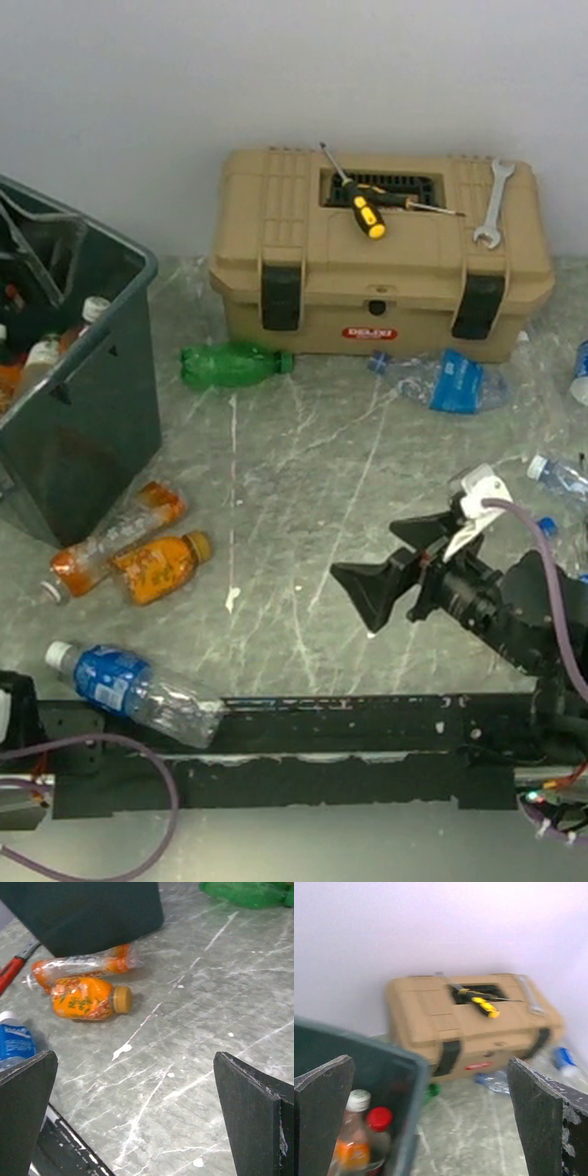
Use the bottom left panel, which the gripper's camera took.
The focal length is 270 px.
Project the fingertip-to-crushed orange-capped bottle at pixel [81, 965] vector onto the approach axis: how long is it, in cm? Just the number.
26.2
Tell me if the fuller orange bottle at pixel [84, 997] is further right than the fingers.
No.
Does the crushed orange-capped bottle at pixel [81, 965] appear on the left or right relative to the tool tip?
left
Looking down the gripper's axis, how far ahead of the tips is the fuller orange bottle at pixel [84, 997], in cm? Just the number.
20.6
